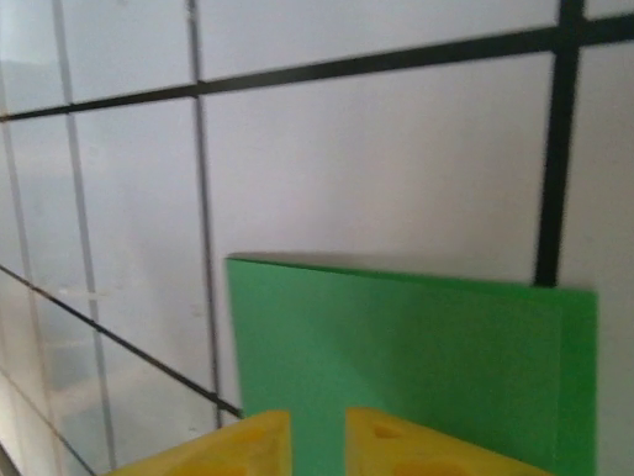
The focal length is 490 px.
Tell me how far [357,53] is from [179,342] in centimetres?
12.0

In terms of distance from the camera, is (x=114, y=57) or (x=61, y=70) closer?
(x=114, y=57)

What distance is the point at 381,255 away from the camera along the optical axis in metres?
0.10

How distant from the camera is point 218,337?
0.508ft

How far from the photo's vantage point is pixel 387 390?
10.5cm

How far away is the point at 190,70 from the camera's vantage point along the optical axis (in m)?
0.14

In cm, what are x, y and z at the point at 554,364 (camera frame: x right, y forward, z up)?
(3.9, 8.0, -2.1)

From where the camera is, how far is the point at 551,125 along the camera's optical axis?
0.255ft

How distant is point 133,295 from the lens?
19.4 cm

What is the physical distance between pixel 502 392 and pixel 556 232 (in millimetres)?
30

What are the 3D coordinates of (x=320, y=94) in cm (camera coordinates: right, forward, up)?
(0.1, 11.0, 3.2)

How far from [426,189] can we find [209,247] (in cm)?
7.9

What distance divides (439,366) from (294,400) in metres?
0.05

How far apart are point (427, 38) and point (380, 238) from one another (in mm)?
40

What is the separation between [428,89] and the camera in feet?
0.30

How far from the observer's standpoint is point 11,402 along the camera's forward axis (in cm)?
39.5

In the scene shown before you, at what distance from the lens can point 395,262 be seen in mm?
102

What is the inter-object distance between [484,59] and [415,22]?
1.6 centimetres

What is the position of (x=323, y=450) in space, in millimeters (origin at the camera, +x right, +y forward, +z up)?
(2, 124, -55)

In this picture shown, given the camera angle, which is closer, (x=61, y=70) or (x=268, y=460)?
(x=268, y=460)

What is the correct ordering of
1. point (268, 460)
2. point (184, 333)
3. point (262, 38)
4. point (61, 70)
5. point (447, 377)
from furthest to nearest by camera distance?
point (61, 70) > point (184, 333) > point (262, 38) > point (447, 377) > point (268, 460)

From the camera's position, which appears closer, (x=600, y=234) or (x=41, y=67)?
(x=600, y=234)

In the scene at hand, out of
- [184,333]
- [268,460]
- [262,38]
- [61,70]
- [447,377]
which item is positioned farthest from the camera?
[61,70]
